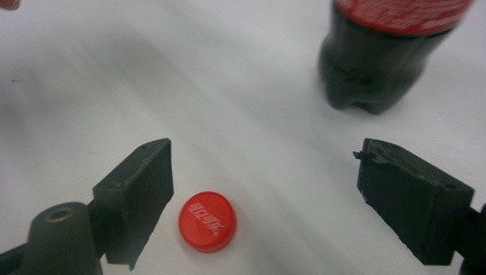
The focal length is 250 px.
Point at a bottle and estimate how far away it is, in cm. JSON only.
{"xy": [371, 63], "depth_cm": 13.0}
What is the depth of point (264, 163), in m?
0.154
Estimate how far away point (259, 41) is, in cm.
21.6
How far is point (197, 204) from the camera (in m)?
0.132
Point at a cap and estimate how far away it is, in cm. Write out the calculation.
Position in the image: (208, 221)
Endpoints: (208, 191), (208, 252)
Span in pixels = 252 − 191 = 61 px
Real span ≈ 3.0 cm
Depth = focal length × real span / span in pixels = 250 × 3.0 / 61 = 12.3 cm
